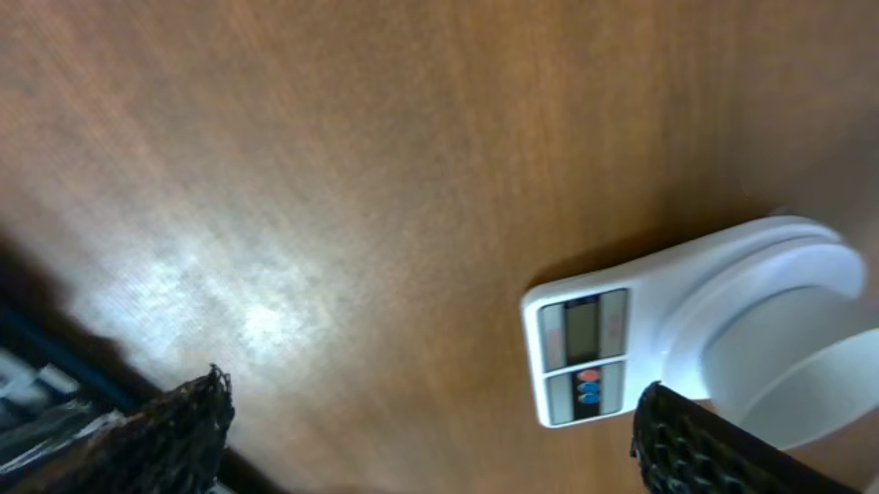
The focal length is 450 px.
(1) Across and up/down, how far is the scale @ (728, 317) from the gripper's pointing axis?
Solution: Move the gripper 18.0 centimeters right and 8.8 centimeters down.
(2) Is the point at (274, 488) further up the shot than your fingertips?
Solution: No.
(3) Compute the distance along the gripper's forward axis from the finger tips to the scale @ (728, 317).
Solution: Something like 15.7 centimeters.
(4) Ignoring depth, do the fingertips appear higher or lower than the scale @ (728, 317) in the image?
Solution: In the image, the fingertips appear lower than the scale @ (728, 317).
